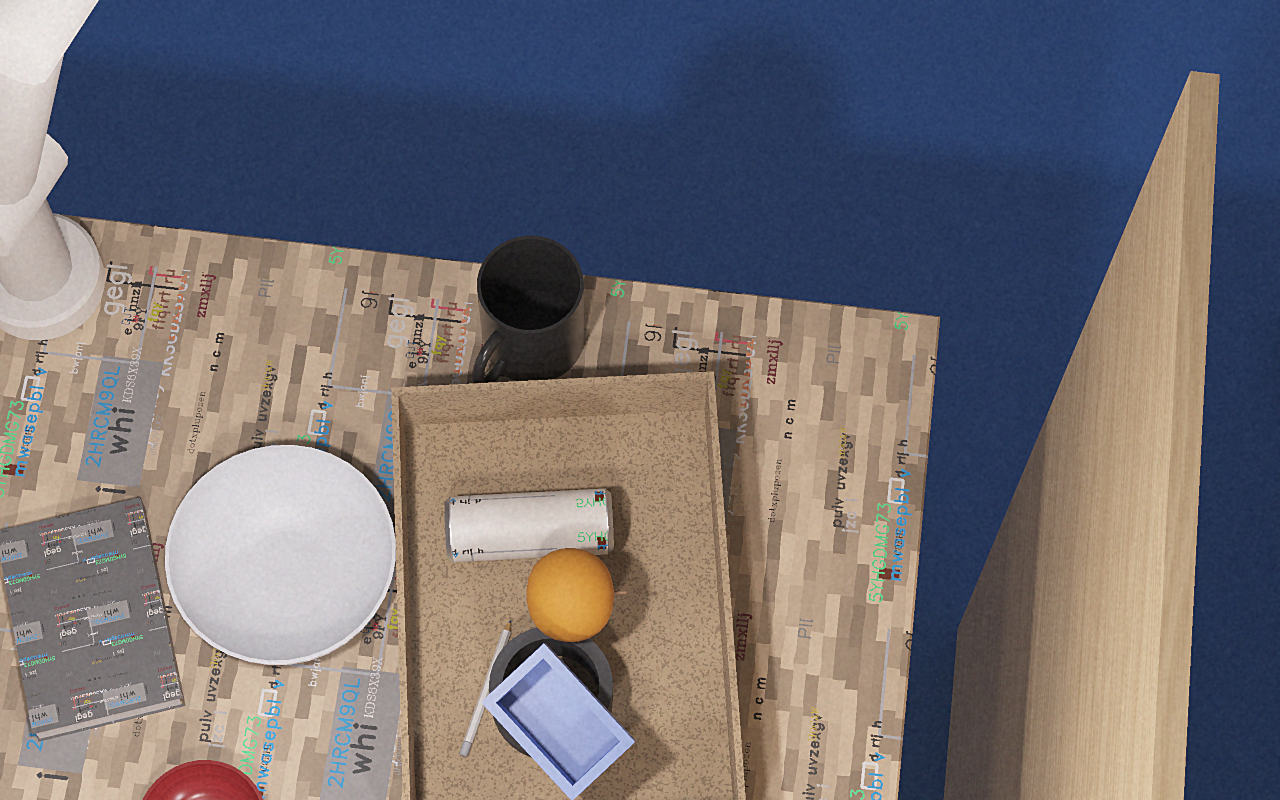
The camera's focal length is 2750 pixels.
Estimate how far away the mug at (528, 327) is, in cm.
234.9
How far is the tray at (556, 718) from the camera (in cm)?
208.8
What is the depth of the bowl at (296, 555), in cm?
217.6
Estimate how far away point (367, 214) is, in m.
3.34
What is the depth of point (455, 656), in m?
2.20
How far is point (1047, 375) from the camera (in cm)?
327.6
